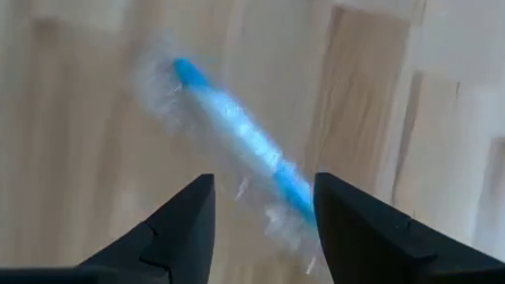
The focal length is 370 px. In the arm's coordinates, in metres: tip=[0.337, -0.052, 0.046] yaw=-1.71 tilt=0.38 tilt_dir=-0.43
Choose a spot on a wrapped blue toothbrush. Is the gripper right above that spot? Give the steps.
Wrapped blue toothbrush: pixel (234, 139)
Spot straight below the gripper: (244, 165)
Offset right in the picture ≈ -0.005 m
Offset up in the picture ≈ 0.011 m
Picture right, in the arm's axes = (cos(yaw), sin(yaw)) = (cos(-1.71), sin(-1.71)) = (-0.139, -0.990)
Picture up, in the arm's axes = (-sin(yaw), cos(yaw)) = (0.990, -0.139)
Move = offset right × picture right + offset up × picture up = -0.005 × (-0.139, -0.990) + 0.011 × (0.990, -0.139) = (0.012, 0.003) m
New position = tip + move = (0.337, -0.052) + (0.012, 0.003) = (0.349, -0.049) m
Length of the move = √(0.012² + 0.003²) = 0.012 m
Lined up (within 0.02 m)? 0.012 < 0.02, so yes
